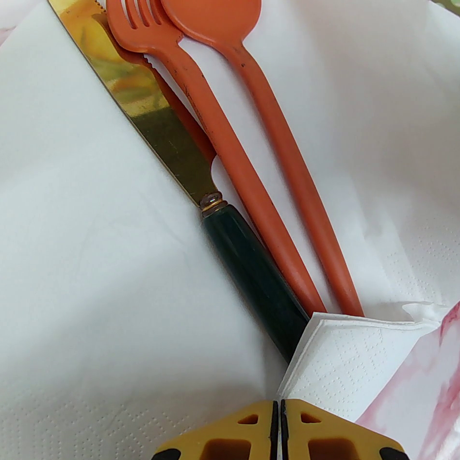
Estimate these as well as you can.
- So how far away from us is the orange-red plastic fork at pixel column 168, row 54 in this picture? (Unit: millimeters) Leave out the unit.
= 79
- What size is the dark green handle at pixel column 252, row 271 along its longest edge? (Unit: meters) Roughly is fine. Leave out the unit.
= 0.05
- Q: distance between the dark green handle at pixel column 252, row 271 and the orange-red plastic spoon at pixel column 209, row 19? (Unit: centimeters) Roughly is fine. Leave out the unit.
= 9
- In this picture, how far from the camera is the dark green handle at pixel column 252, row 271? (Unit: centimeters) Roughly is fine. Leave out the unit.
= 9
